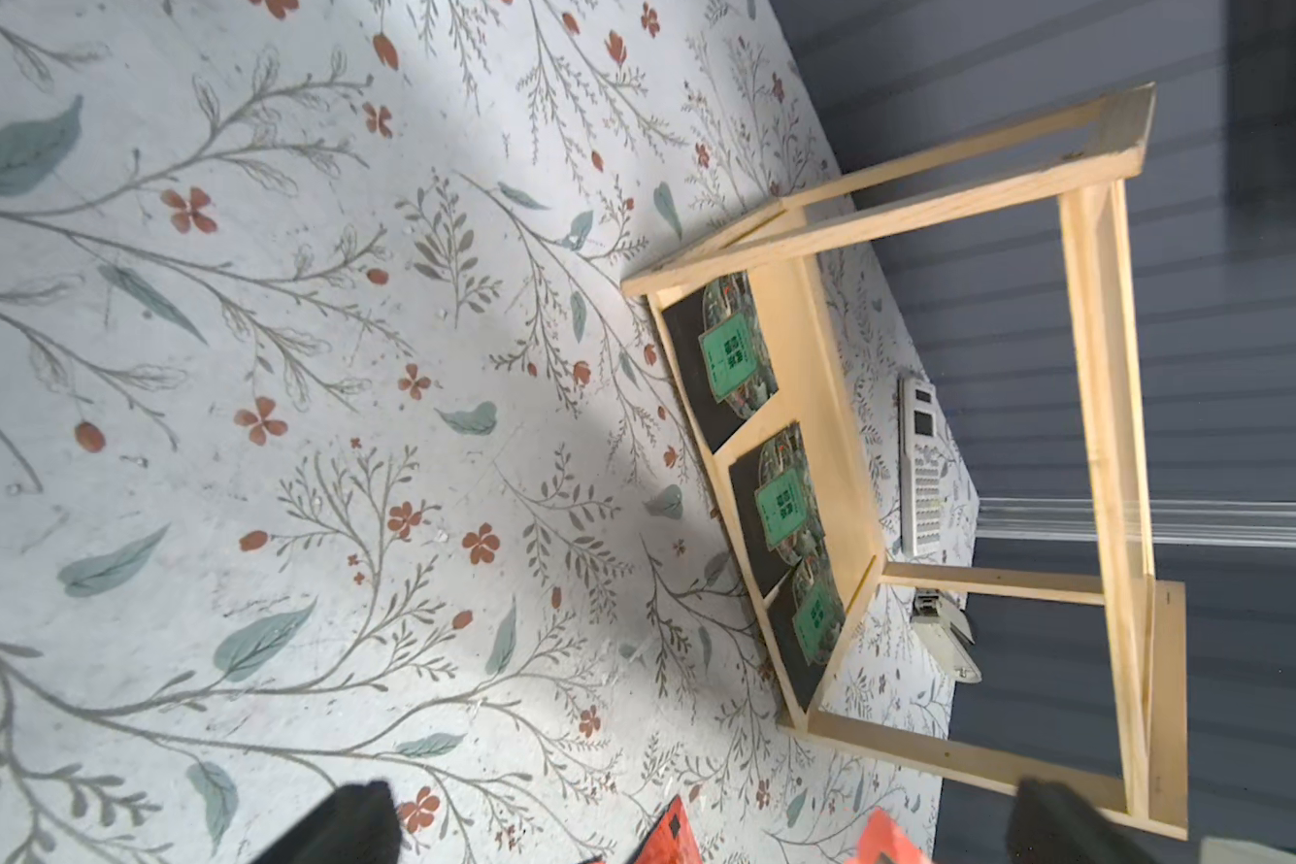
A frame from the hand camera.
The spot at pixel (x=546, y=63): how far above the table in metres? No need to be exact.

It's 0.00 meters up.

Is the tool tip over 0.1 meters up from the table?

yep

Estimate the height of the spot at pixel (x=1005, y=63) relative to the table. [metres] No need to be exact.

Its height is 0.14 meters.

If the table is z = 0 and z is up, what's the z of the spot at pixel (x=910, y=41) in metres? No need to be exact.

Its height is 0.08 meters.

